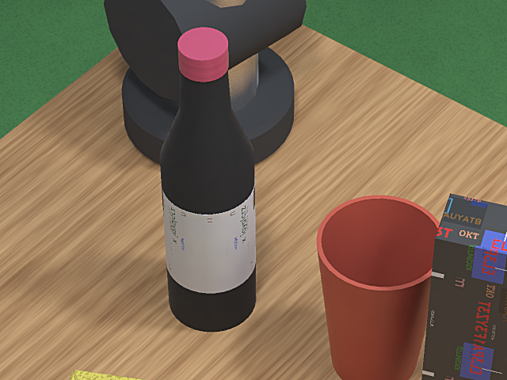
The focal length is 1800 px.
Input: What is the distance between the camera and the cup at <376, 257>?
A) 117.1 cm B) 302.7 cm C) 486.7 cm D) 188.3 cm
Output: A
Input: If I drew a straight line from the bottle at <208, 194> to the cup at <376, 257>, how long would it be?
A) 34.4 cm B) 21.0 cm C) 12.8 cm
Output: C
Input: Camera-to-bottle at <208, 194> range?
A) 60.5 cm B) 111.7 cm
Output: B
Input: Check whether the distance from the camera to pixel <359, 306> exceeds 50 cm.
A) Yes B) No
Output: A
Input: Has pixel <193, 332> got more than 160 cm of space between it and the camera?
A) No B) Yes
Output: A
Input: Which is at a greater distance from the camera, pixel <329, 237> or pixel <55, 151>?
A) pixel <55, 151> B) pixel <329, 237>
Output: A
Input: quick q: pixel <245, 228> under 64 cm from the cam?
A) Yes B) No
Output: B
